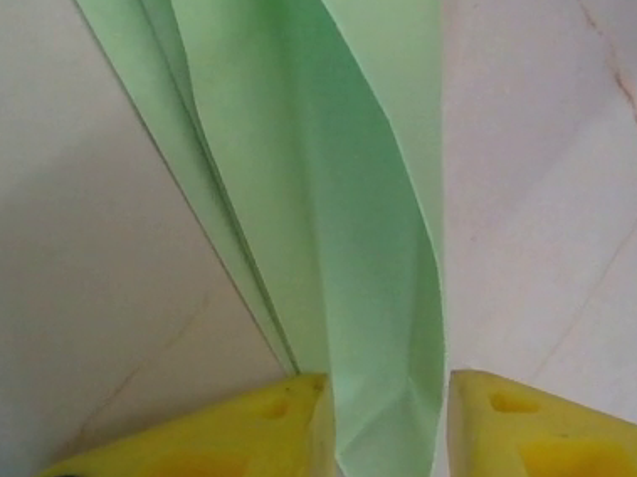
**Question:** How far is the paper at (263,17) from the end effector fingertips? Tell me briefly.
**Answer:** Roughly 5.6 cm.

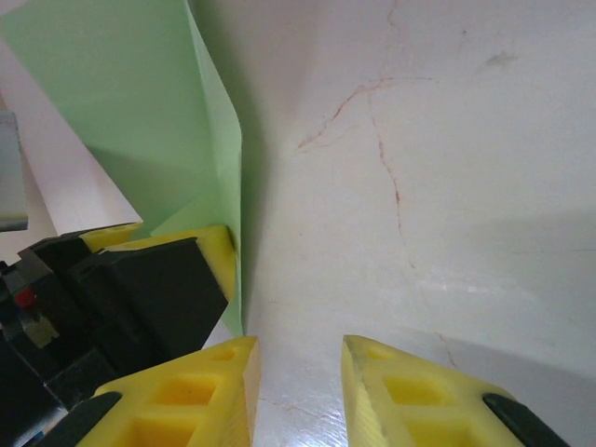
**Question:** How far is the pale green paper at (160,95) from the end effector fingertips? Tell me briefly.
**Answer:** Roughly 14.6 cm.

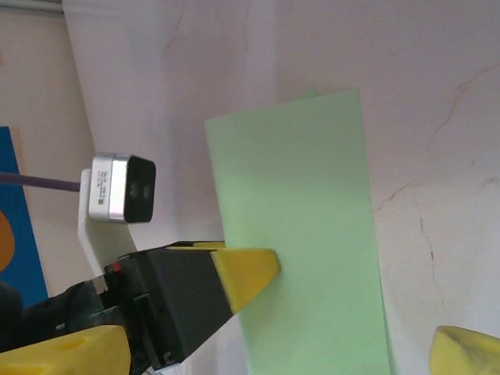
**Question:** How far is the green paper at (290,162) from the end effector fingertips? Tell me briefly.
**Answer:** Roughly 15.9 cm.

